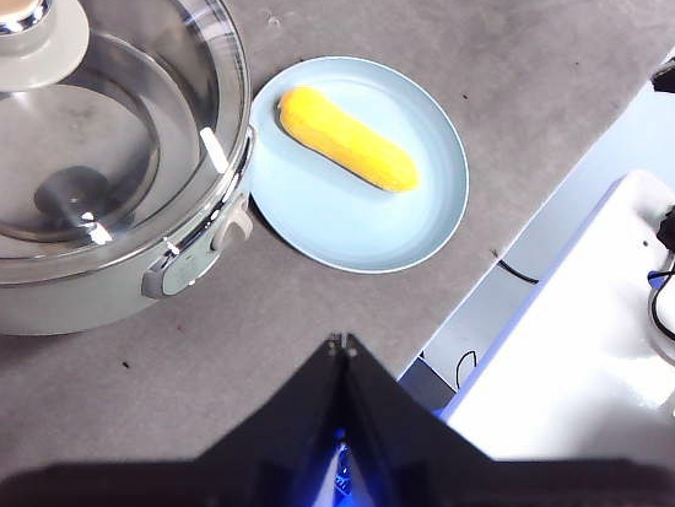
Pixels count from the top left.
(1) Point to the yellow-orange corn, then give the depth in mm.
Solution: (345, 140), 454 millimetres
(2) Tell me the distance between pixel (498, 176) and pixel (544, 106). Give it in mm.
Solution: 107
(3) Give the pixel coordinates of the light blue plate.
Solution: (419, 221)
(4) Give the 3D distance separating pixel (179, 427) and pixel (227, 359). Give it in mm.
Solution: 56
